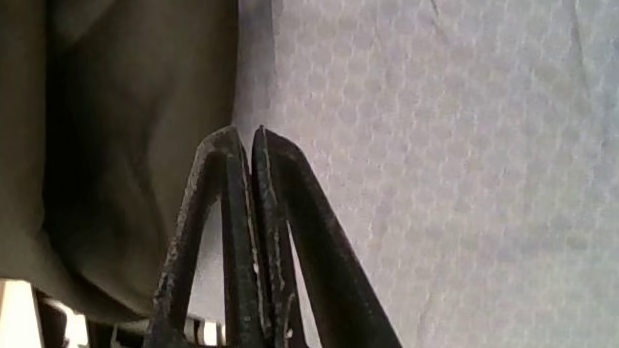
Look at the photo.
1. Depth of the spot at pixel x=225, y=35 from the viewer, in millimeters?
About 220 mm.
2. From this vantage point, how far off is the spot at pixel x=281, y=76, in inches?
About 9.4 in.
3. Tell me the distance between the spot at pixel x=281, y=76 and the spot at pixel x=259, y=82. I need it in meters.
About 0.009 m.
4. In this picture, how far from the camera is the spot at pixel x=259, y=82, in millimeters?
About 242 mm.
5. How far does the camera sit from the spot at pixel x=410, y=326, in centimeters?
About 27.5 cm.
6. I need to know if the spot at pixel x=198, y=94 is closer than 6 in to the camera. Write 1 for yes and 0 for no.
0
